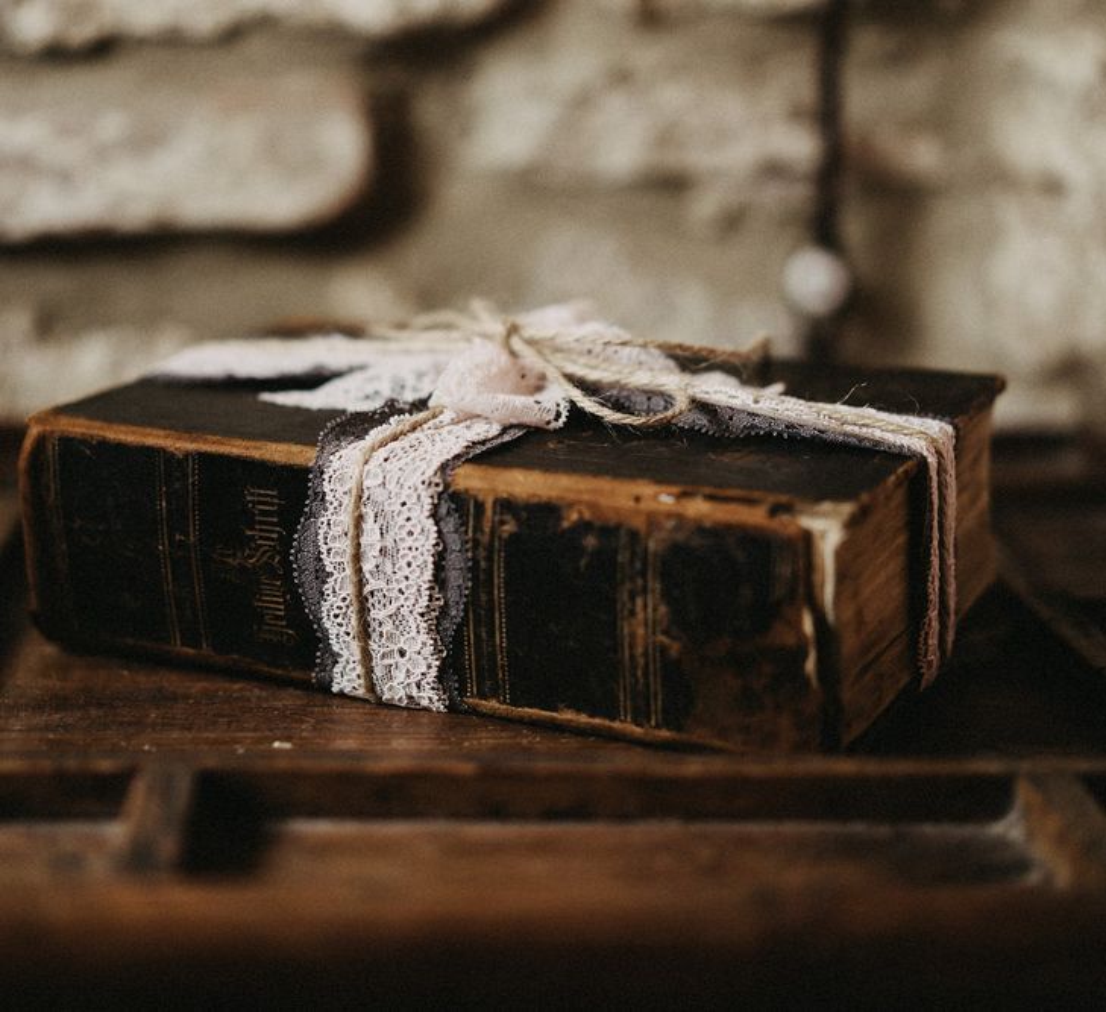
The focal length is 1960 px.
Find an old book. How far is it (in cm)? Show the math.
Location: (553, 553)
Opposite edges: (29, 530), (985, 583)
Size in pixels = sqrt((985 - 29)^2 + (583 - 530)^2) = 957 px
Actual size ≈ 23.1 cm
Distance = focal length * actual size / size in pixels = 1960 * 23.1 / 957 = 47.3 cm
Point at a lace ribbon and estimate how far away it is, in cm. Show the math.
Location: (483, 405)
Opposite edges: (167, 375), (950, 430)
Size in pixels = sqrt((950 - 167)^2 + (430 - 375)^2) = 785 px
Actual size ≈ 19.8 cm
Distance = focal length * actual size / size in pixels = 1960 * 19.8 / 785 = 49.4 cm
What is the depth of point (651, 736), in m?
0.469
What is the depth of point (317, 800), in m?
0.433
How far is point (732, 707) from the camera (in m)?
0.456
